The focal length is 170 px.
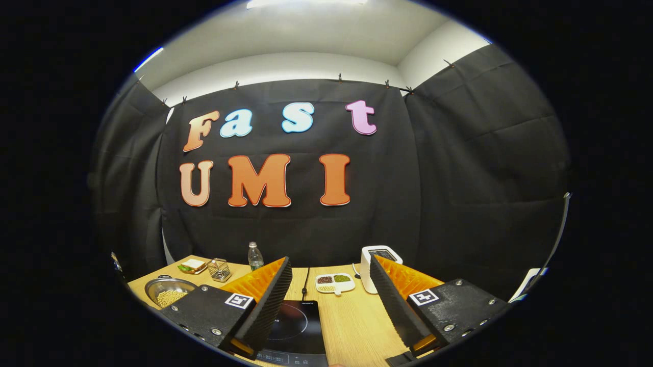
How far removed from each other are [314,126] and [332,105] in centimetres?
24.2

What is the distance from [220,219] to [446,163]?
144.4 centimetres

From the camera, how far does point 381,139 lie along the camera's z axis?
100.7 centimetres

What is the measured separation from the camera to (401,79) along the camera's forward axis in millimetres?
1231

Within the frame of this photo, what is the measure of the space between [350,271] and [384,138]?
0.945 m

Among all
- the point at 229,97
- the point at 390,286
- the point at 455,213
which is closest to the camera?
the point at 390,286

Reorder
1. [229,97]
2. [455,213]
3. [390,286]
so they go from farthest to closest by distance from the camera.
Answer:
[229,97], [455,213], [390,286]

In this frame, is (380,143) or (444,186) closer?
(444,186)

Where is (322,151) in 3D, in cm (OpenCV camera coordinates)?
(-3.4, -24.2, 95.3)

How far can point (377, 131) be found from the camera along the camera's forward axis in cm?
101.2

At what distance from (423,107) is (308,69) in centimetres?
107.2

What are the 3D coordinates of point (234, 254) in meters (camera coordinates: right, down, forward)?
(-0.585, 0.480, 0.825)

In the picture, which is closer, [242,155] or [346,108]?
[242,155]

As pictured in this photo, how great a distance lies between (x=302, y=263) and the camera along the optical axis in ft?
2.881

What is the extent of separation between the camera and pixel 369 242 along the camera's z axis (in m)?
0.929

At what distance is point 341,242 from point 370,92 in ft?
4.143

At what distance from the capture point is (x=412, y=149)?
101.6 cm

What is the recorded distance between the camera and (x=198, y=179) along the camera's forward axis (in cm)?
79.5

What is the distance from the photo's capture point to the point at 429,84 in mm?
830

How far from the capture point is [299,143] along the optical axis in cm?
94.1

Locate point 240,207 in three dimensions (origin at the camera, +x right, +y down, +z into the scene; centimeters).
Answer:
(-52.0, 13.3, 86.1)

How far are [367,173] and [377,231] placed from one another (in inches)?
16.24
